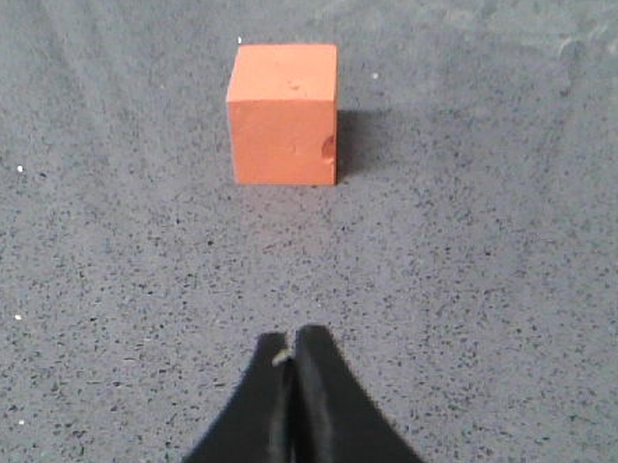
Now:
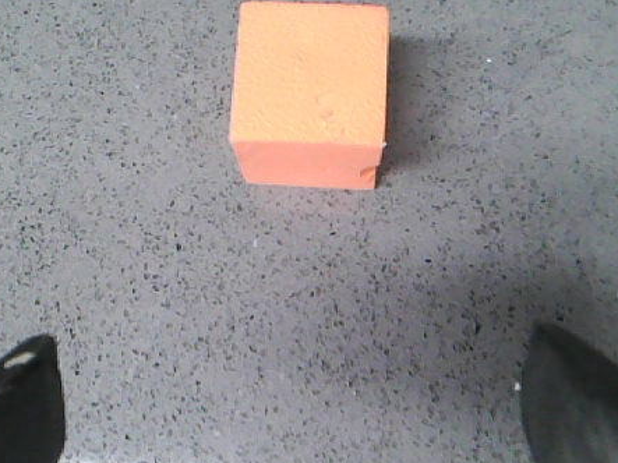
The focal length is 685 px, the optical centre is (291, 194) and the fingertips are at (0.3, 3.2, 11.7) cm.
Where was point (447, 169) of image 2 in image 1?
[390, 174]
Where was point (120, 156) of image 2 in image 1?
[139, 173]
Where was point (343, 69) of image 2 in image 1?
[307, 68]
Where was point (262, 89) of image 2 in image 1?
[251, 78]
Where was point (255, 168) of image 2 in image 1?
[243, 151]
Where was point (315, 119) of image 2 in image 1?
[287, 89]
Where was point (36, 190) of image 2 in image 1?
[70, 192]
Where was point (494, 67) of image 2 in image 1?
[420, 123]
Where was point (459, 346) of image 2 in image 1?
[407, 273]
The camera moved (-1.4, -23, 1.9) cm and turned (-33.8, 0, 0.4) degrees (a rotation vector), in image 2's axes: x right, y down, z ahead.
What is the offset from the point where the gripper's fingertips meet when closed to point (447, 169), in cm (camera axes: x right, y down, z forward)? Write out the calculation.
Same point in image 1: (390, 174)
Lens distortion: small
With the camera's turn undone = (390, 174) rotated by (33.8, 0, -0.4) degrees = (411, -295)
Parallax in y = -295 - 169 = -464 px
Pixels from centre = -295 - 194 = -489 px
Depth = (focal length * move down - pixels from centre * move ahead) / parallax = (685 * (-23) - (-489) * 1.9) / (-464) = (-15755 - (-929.1)) / (-464) = -14825.9 / (-464) = 32.0 cm
Right of the camera = (x - centre x) * depth / focal length = (447 - 291) * 32.0 / 685 = 7.3 cm
Down from the camera = (y - centre y) * depth / focal length = (169 - 194) * 32.0 / 685 = -1.2 cm
From the fingertips = (right, down, depth) - fingertips = (7.3, -1.2, 32.0) - (0.3, 3.2, 11.7) = (7.0, -4.4, 20.3) cm
Between the fingers? no
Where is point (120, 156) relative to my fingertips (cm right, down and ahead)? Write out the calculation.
Same point in image 1: (139, 173)
Lens distortion: small
With the camera's turn undone = (139, 173) rotated by (33.8, 0, -0.4) degrees = (103, -294)
Parallax in y = -294 - 156 = -450 px
Pixels from centre = -294 - 194 = -488 px
Depth = (focal length * move down - pixels from centre * move ahead) / parallax = (685 * (-23) - (-488) * 1.9) / (-450) = (-15755 - (-927.2)) / (-450) = -14827.8 / (-450) = 33.0 cm
Right of the camera = (x - centre x) * depth / focal length = (120 - 291) * 33.0 / 685 = -8.2 cm
Down from the camera = (y - centre y) * depth / focal length = (156 - 194) * 33.0 / 685 = -1.8 cm
From the fingertips = (right, down, depth) - fingertips = (-8.2, -1.8, 33.0) - (0.3, 3.2, 11.7) = (-8.5, -5.0, 21.3) cm
Between the fingers? no
